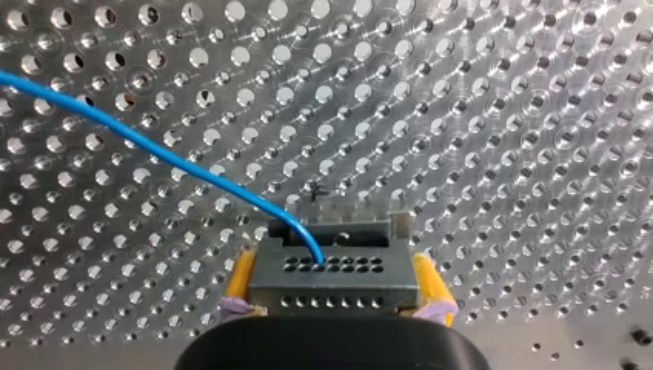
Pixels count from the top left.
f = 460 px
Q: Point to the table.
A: (499, 116)
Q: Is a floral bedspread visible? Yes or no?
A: No.
